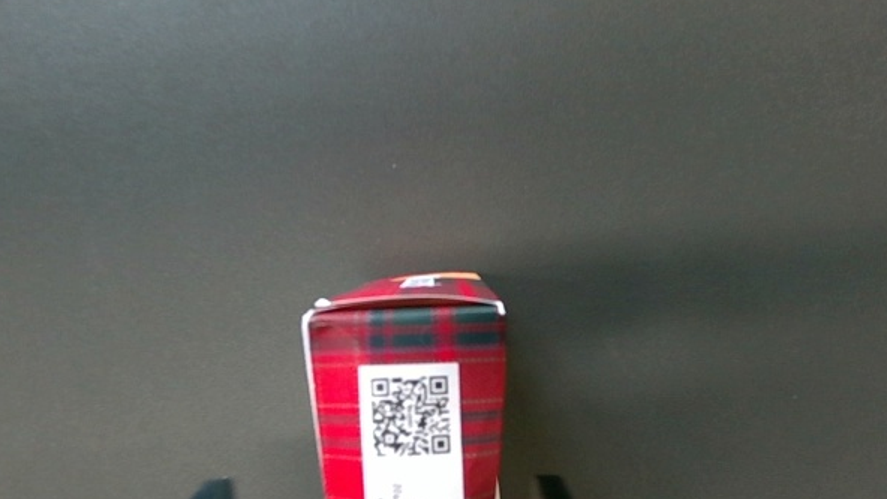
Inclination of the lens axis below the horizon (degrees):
89
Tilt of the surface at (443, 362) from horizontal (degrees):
9
